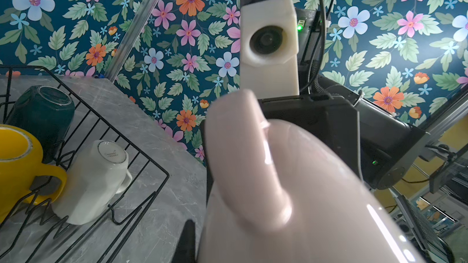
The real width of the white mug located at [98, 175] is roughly 76 millimetres.
